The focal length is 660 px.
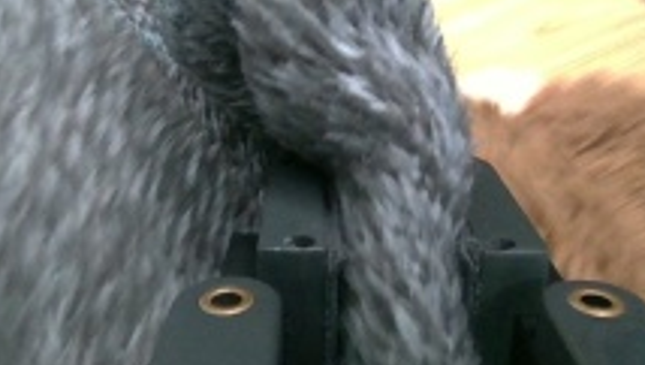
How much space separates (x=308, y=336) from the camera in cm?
8.2

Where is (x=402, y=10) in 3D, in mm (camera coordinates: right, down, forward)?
(12, -25, 95)

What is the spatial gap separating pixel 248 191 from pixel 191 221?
0.012m

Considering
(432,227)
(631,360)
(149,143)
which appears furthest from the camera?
(149,143)

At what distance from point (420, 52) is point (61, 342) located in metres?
0.067

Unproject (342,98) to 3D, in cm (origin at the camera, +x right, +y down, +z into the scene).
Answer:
(0.3, -1.1, 9.1)

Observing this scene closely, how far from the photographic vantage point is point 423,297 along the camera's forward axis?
0.270 feet

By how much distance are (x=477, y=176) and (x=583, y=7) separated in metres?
0.362

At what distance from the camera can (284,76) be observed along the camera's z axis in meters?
0.093

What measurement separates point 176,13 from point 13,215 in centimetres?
4.0

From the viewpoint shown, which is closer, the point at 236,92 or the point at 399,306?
the point at 399,306

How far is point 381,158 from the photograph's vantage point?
3.54 inches

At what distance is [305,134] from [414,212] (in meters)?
0.020

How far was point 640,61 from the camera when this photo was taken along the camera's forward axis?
0.397m

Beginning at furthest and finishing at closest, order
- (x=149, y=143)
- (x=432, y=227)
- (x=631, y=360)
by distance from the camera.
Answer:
(x=149, y=143) → (x=432, y=227) → (x=631, y=360)

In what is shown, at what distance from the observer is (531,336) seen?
0.078 meters

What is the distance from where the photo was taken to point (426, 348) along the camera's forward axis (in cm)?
8.0

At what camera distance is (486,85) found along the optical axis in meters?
0.349

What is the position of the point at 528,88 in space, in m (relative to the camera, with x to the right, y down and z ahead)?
(0.112, -0.050, 0.354)

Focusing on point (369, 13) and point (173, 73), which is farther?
point (173, 73)

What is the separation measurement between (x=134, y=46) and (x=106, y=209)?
0.034 m

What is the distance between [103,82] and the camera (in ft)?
0.376

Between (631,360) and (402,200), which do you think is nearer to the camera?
(631,360)
